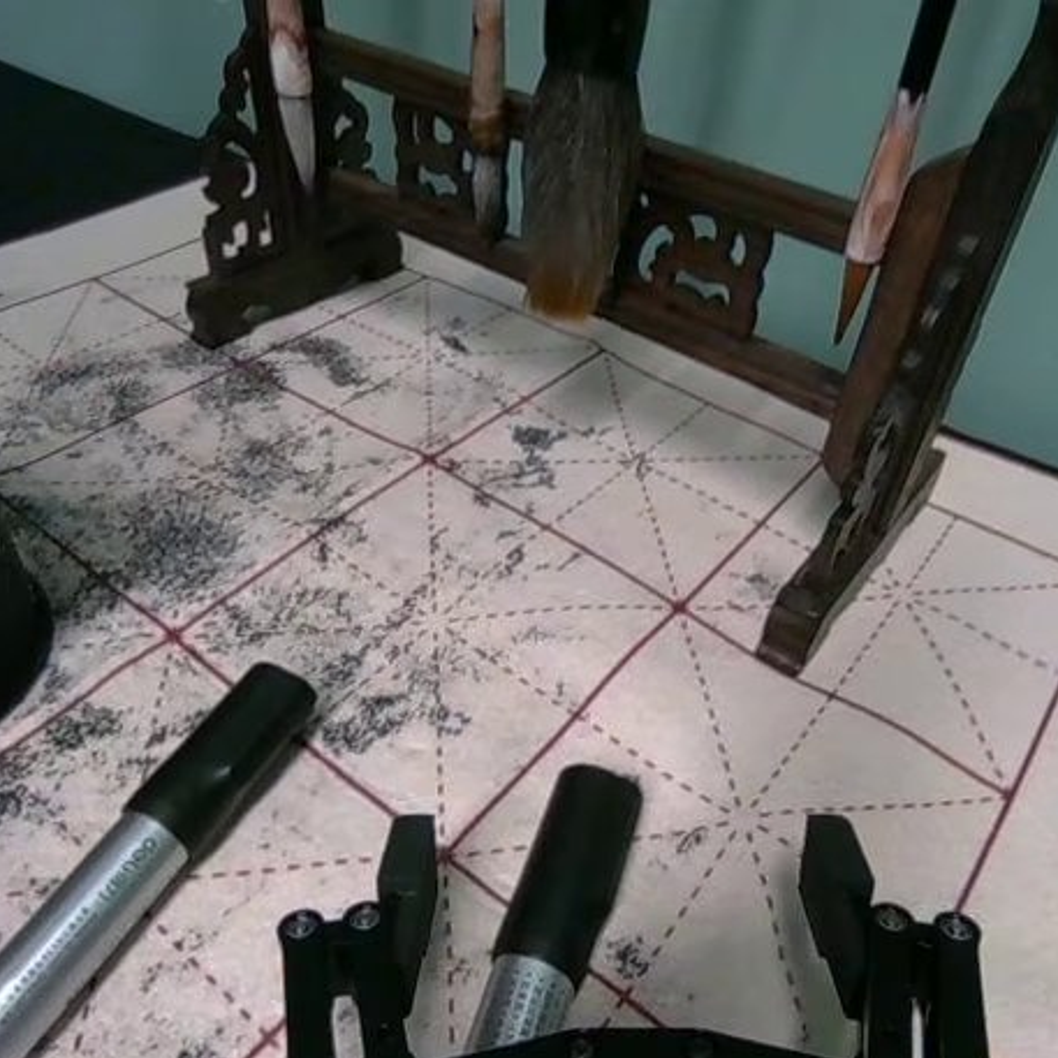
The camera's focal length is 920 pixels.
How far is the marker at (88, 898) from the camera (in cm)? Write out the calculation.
Real span ≈ 1.6 cm
Edges: (67, 880), (128, 933)
Apparent span = √((128 - 67)² + (933 - 880)²) = 81 px
Distance from the camera = focal length · real span / apparent span = 920 · 1.6 / 81 = 18.2 cm
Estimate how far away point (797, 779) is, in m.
0.224
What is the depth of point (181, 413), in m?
0.318
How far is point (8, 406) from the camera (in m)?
0.315
